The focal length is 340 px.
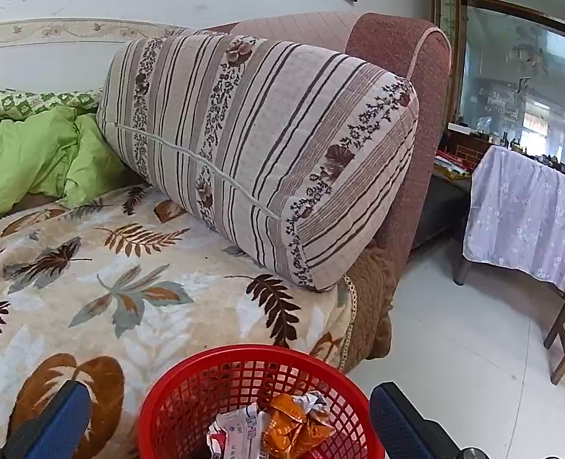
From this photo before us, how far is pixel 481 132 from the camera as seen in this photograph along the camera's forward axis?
2.55 m

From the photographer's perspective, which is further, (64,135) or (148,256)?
(64,135)

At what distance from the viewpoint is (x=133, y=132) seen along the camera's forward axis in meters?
0.71

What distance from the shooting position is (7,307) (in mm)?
314

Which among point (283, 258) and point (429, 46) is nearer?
point (283, 258)

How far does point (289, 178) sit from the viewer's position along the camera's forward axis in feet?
1.39

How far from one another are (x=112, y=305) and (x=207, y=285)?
0.430 ft

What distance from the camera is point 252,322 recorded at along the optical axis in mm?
398

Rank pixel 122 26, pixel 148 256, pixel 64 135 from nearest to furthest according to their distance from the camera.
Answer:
1. pixel 148 256
2. pixel 64 135
3. pixel 122 26

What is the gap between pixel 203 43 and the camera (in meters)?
0.55

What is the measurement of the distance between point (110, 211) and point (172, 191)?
0.15 meters

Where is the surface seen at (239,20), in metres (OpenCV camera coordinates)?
(-0.161, -1.025, 1.400)

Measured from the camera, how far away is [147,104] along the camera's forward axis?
0.65 m

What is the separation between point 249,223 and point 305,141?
0.481ft

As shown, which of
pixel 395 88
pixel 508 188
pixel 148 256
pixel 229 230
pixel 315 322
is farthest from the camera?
pixel 508 188

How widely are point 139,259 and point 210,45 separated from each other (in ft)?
1.30

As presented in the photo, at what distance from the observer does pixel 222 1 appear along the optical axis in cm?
129.2

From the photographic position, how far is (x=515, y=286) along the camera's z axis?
175.5 centimetres

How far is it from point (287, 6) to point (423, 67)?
1.37m

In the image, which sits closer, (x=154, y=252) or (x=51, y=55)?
(x=154, y=252)

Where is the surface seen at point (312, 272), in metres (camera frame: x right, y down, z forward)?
(0.041, 0.057, 0.444)

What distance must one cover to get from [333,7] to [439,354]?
6.748 ft

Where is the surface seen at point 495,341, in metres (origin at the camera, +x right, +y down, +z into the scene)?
(0.945, 0.428, 1.195)
